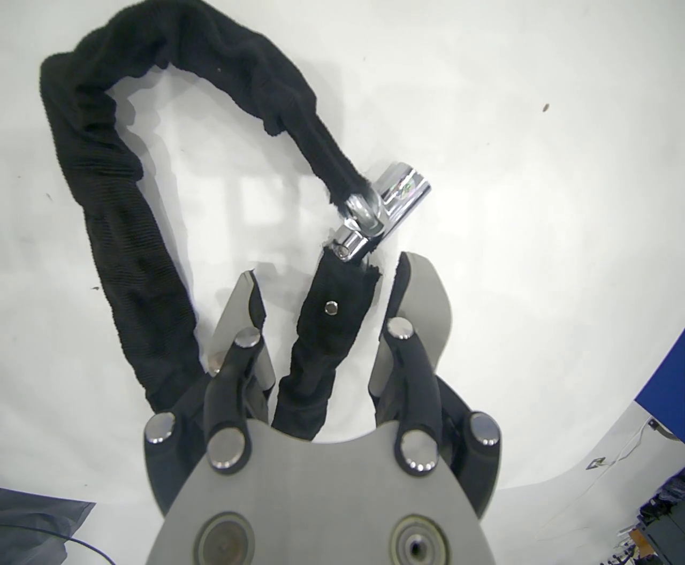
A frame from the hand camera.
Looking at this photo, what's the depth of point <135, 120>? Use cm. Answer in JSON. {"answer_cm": 10}
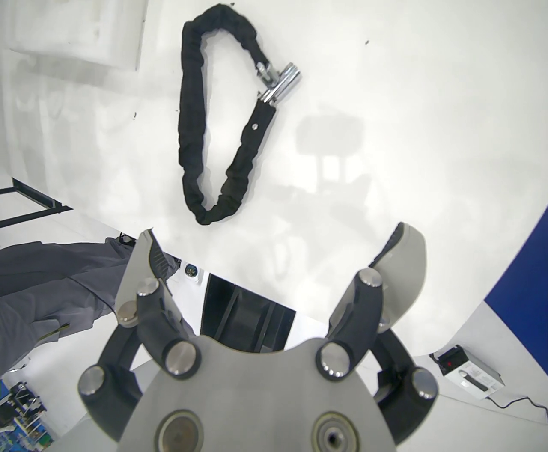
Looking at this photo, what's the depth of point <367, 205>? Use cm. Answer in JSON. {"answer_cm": 24}
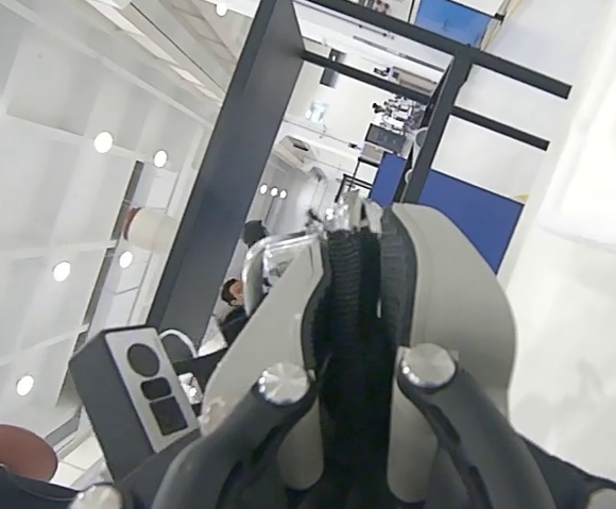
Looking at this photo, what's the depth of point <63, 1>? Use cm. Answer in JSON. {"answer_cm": 403}
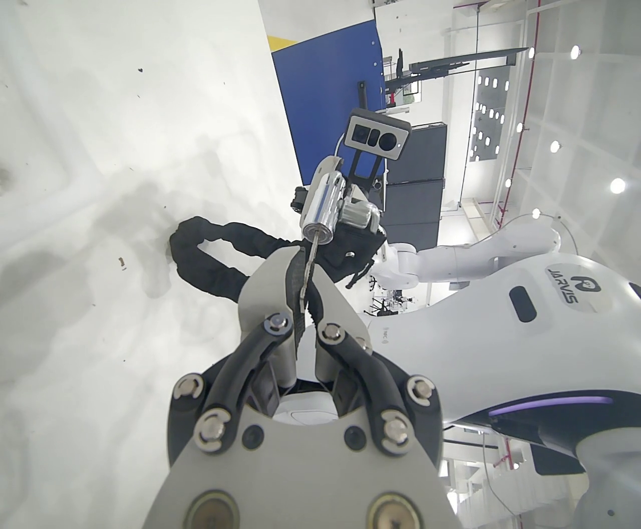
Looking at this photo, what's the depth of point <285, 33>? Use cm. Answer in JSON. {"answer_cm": 194}
